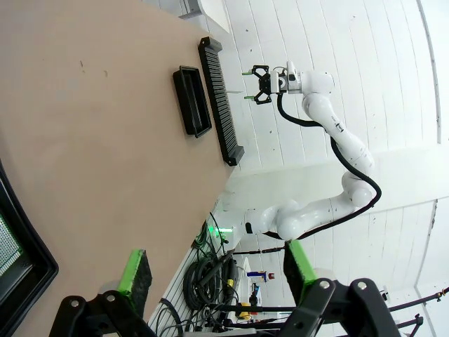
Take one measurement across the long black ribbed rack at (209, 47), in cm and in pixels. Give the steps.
Physical size ≈ 47.8 cm
Edges: (207, 37), (235, 165)
Size in pixels = √((235 - 207)² + (165 - 37)²) = 131 px
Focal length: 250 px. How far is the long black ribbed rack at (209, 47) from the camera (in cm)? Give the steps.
Depth = focal length · physical size / size in pixels = 250 · 47.8 / 131 = 91.2 cm
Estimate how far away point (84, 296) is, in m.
0.260
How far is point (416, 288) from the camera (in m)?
2.126
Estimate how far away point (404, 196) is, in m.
1.834
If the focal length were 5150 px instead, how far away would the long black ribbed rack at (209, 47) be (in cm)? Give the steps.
Depth = focal length · physical size / size in pixels = 5150 · 47.8 / 131 = 1879.2 cm
